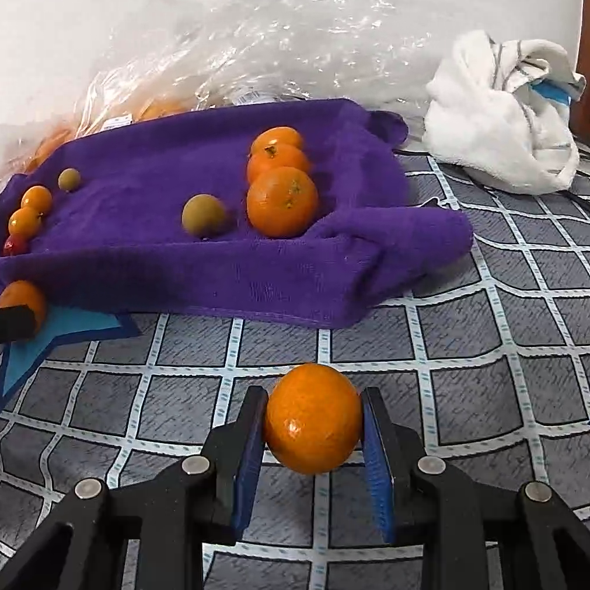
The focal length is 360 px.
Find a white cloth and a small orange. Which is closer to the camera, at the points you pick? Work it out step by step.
White cloth: pixel (488, 123), depth ≈ 20.4 cm
Small orange: pixel (313, 408), depth ≈ 10.4 cm
Depths: 10.4 < 20.4
Answer: small orange
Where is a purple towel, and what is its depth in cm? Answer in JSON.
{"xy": [112, 247], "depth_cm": 16.7}
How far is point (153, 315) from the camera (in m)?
0.183
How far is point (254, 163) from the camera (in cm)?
21.8
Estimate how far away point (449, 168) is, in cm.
25.3
